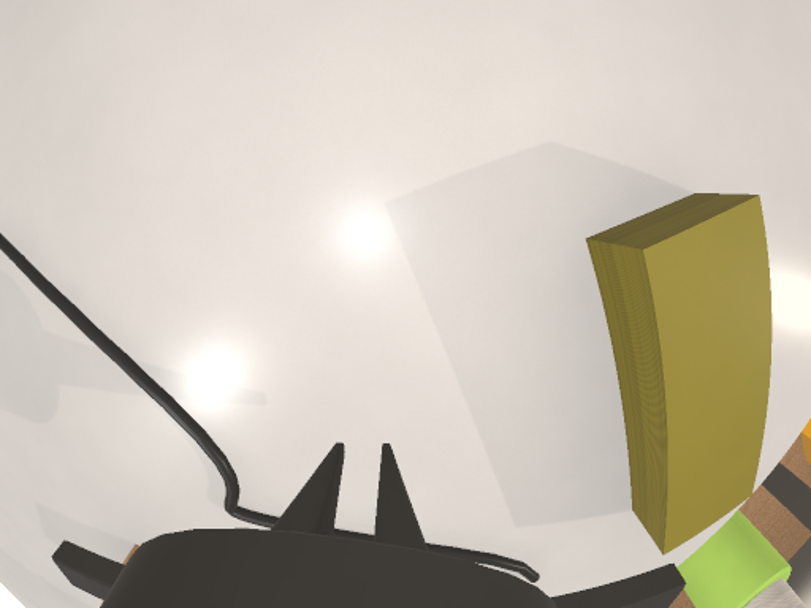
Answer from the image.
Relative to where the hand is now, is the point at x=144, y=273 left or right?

Left.

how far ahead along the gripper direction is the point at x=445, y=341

Around 1.9 cm.

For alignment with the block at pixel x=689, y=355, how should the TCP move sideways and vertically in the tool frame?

8.1 cm to the right and 2.7 cm up.

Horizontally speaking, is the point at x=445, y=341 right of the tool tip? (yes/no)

Yes.

